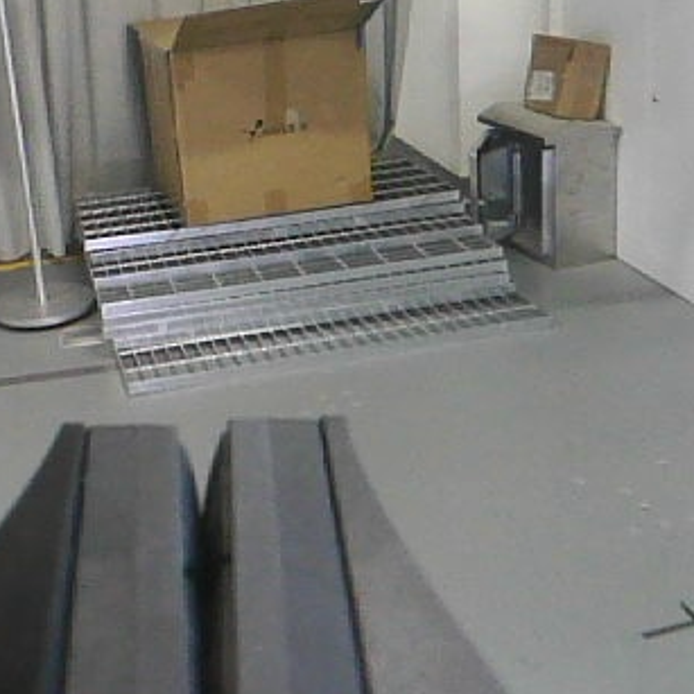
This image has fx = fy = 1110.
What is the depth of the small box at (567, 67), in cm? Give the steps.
True span ≈ 18.9 cm
Endpoints: (561, 115), (572, 39)
Span in the image = √((572 − 561)² + (115 − 39)²) = 77 px
Distance = focal length × true span ÷ span in the image = 1110 × 18.9 ÷ 77 = 272.5 cm
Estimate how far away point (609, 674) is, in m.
1.456
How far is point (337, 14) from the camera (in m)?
2.579
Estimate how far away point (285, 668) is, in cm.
8.3
